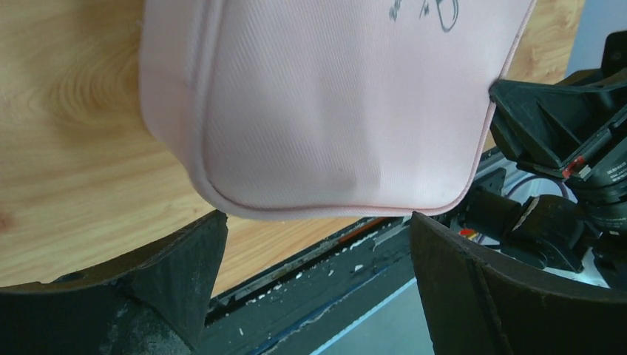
Pixel x=560, y=282 has a depth from the camera of 7cm.
Pixel x=489, y=211 has a depth from the camera of 44cm.
Pixel x=407, y=298 has a depth from the camera of 47cm.
